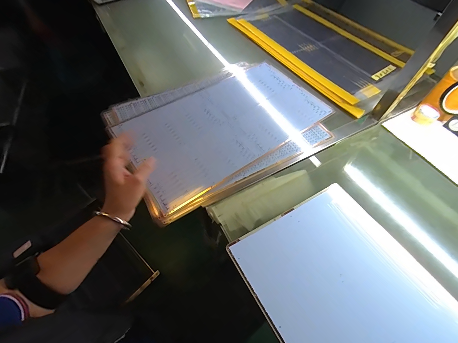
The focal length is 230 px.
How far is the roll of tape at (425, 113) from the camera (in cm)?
56.4
